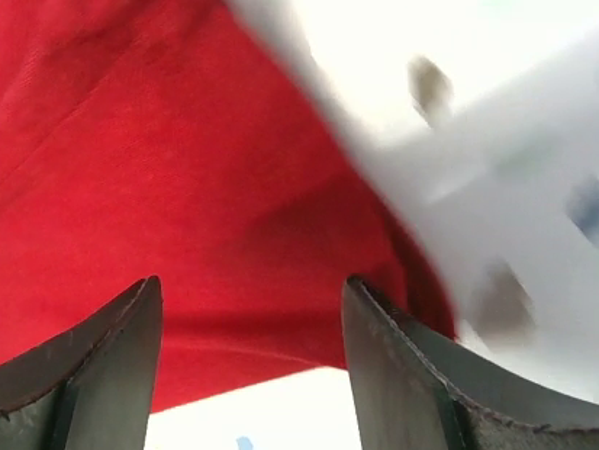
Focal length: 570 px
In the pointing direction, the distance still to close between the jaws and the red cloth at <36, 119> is 54 mm.
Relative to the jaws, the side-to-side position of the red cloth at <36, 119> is 66 mm to the left.
